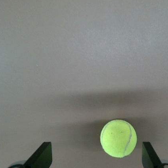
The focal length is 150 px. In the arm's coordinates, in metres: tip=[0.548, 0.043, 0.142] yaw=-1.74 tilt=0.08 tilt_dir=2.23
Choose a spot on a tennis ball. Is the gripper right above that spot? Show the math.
Tennis ball: pixel (118, 138)
Spot straight below the gripper: (105, 106)
Error right in the picture ≈ 0.024 m
Error up in the picture ≈ -0.040 m
Picture right, in the arm's axes = (cos(yaw), sin(yaw)) = (cos(-1.74), sin(-1.74)) = (-0.168, -0.986)
Picture up, in the arm's axes = (-sin(yaw), cos(yaw)) = (0.986, -0.168)
Move = error right × picture right + error up × picture up = 0.024 × (-0.168, -0.986) + (-0.040) × (0.986, -0.168) = (-0.043, -0.017) m
Goal = tip + move = (0.548, 0.043) + (-0.043, -0.017) = (0.505, 0.026) m
Length of the move = √((-0.043)² + (-0.017)²) = 0.046 m
Lined up (within 0.02 m)? 0.046 ≥ 0.02, so no
